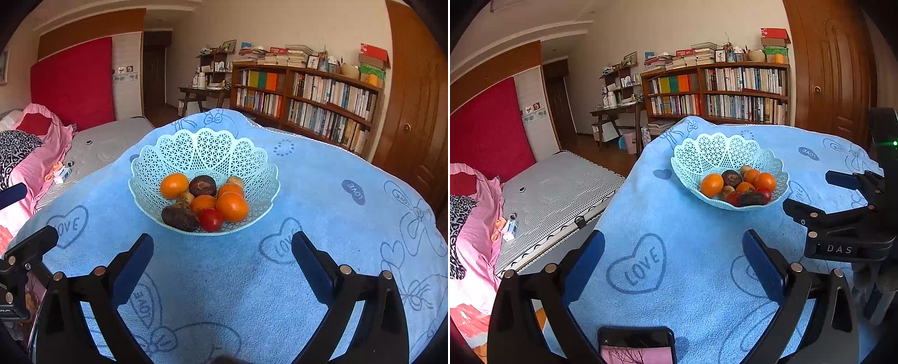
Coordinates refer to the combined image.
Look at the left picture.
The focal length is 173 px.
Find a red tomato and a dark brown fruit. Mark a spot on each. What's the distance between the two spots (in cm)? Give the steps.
Red tomato: pixel (211, 219), depth ≈ 19.0 cm
Dark brown fruit: pixel (180, 218), depth ≈ 17.2 cm
Difference across the image ≈ 3.1 cm
Depth difference = 19.0 − 17.2 = 1.8 cm
Total distance = √(difference across the image² + depth difference²) = √(3.1² + 1.8²) = 3.6 cm
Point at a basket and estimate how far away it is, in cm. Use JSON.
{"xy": [173, 157], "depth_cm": 30.3}
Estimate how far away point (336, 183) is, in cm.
31.7
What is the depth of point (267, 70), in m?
1.454
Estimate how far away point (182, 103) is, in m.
3.079
